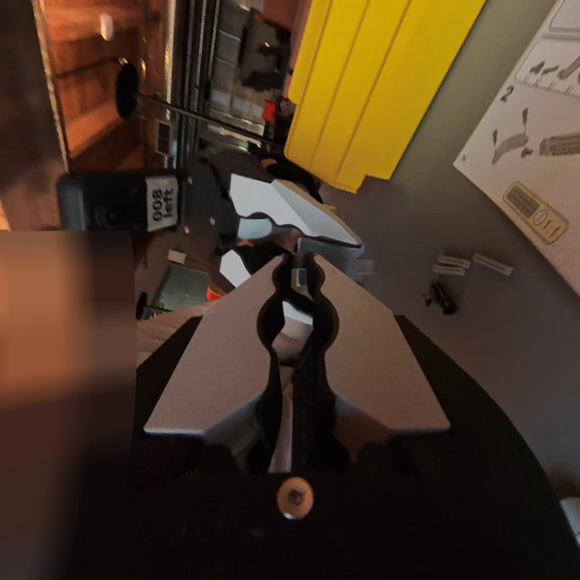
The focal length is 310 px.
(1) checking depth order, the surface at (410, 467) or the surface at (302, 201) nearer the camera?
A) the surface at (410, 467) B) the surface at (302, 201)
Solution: A)
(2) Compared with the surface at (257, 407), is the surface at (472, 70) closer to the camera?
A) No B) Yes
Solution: A)
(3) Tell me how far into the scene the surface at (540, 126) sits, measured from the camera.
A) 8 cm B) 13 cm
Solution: B)
